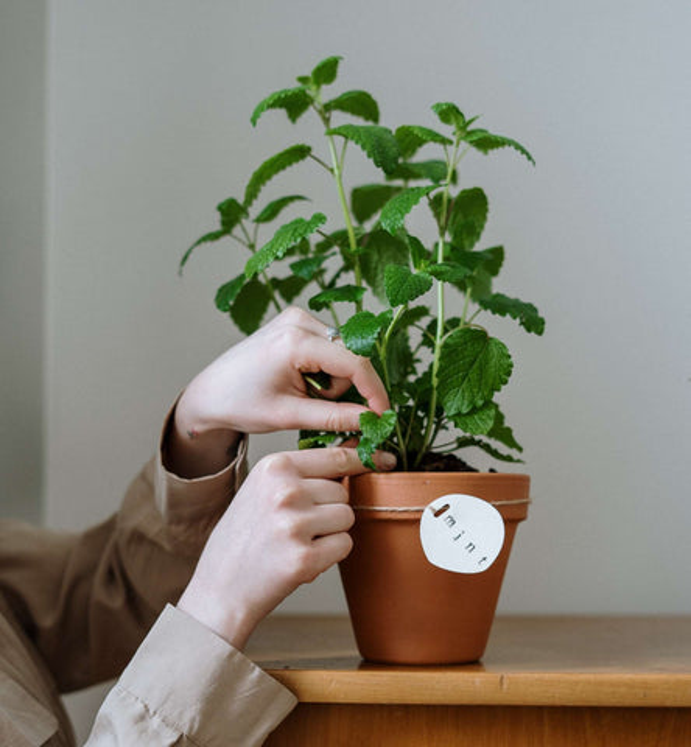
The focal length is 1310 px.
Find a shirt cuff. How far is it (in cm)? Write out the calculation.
Location: (196, 490)
Opposite edges: (161, 512), (246, 459)
Size in the image = √((246 - 161)² + (512 - 459)²) = 100 px
Actual size ≈ 8.6 cm
Distance = focal length × actual size / size in the image = 1310 × 8.6 / 100 = 112.7 cm
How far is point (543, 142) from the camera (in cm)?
136.1
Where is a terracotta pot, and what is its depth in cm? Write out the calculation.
Location: (411, 581)
Opposite edges: (402, 663), (442, 473)
Size in the image = √((442 - 402)² + (663 - 473)²) = 194 px
Actual size ≈ 13.9 cm
Distance = focal length × actual size / size in the image = 1310 × 13.9 / 194 = 93.9 cm
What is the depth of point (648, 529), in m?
1.354
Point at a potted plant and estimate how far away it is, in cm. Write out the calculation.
Location: (400, 346)
Opposite edges: (335, 56), (452, 659)
Size in the image = √((452 - 335)² + (659 - 56)²) = 614 px
Actual size ≈ 46.0 cm
Distance = focal length × actual size / size in the image = 1310 × 46.0 / 614 = 98.1 cm
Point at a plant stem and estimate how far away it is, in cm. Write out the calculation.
Location: (441, 312)
Opposite edges: (416, 464), (456, 137)
Size in the image = √((456 - 416)² + (464 - 137)²) = 329 px
Actual size ≈ 24.9 cm
Distance = focal length × actual size / size in the image = 1310 × 24.9 / 329 = 99.1 cm
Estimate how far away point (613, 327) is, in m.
1.355
